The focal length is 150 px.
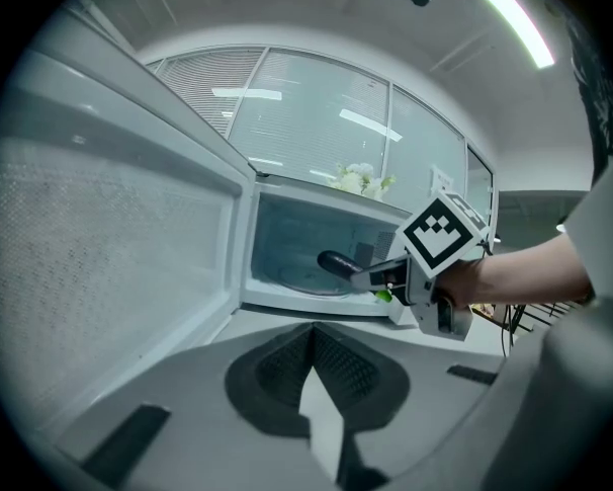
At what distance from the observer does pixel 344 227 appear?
21.30 inches

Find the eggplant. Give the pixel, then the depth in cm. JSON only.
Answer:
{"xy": [338, 262], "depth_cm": 27.3}

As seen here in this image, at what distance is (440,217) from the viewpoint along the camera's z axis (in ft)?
0.383

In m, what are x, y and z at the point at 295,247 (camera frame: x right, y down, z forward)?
(-0.038, 0.007, 0.540)

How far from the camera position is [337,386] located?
0.071 meters

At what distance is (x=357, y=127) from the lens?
899mm

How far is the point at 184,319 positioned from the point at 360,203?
310 millimetres

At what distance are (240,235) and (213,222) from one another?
5.8cm

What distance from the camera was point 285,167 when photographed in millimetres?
891

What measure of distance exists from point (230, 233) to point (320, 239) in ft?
1.234

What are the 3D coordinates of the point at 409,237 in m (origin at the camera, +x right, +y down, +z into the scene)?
(0.109, -0.009, 0.143)

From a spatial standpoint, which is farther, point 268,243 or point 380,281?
point 268,243

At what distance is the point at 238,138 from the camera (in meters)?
0.823

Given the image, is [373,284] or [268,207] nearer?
[373,284]

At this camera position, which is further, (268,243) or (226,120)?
(226,120)

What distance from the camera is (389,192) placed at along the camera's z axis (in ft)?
3.285

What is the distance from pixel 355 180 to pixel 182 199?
345 millimetres

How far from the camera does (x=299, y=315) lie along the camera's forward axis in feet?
0.978
